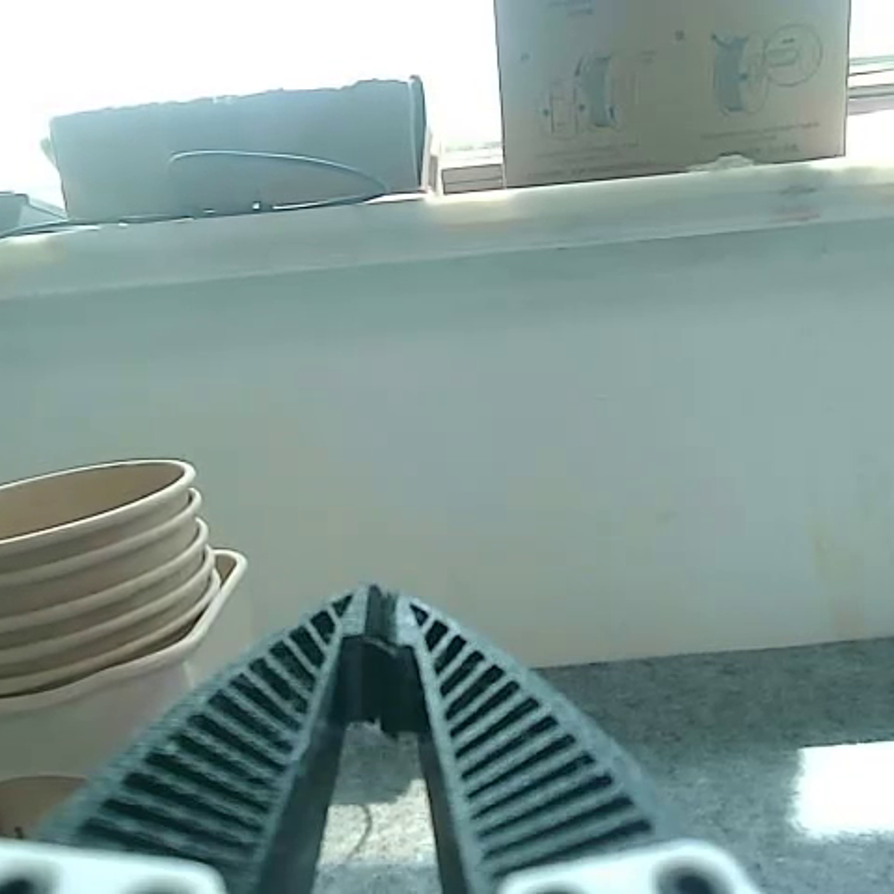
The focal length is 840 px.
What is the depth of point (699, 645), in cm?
50.4
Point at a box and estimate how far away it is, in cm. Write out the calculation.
Pixel: (617, 88)
Edge pixels: (501, 93), (846, 93)
Apparent span = 846 - 501 = 345 px
True span ~ 18.7 cm
Depth = focal length * true span / apparent span = 840 * 18.7 / 345 = 45.5 cm
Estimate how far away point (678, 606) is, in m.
0.499
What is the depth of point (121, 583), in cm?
19.2
